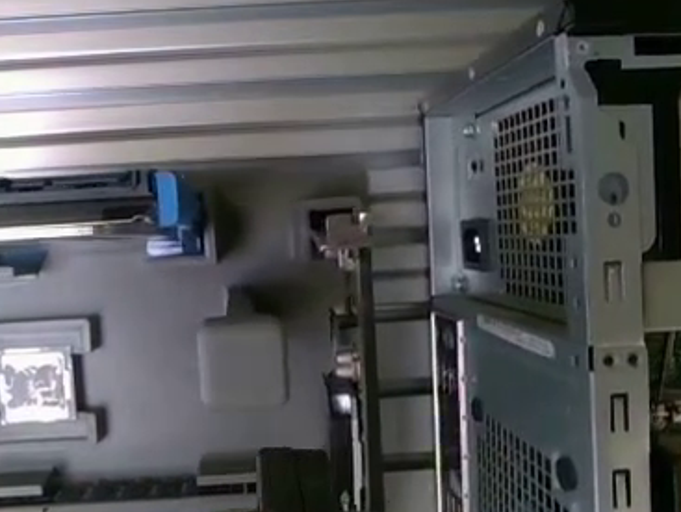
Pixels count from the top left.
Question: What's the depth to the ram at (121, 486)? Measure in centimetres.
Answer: 35.4 cm

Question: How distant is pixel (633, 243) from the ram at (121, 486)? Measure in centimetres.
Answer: 26.1 cm

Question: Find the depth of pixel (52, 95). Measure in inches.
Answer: 14.1 in

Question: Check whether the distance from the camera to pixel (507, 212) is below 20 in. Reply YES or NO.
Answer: YES

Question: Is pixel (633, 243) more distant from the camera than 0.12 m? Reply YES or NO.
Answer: YES

